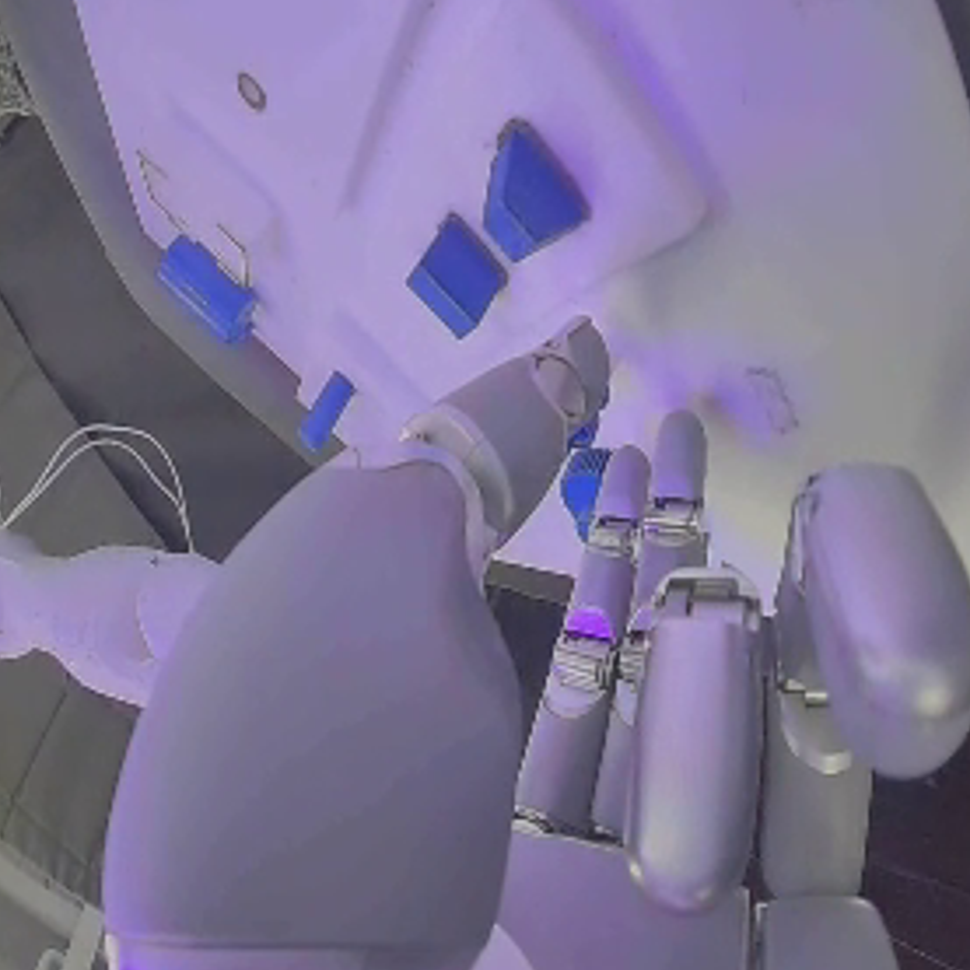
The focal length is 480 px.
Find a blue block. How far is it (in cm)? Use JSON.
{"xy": [534, 201], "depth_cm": 8.9}
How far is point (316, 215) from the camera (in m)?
0.160
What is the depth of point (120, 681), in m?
0.313
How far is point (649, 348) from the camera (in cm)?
12.4
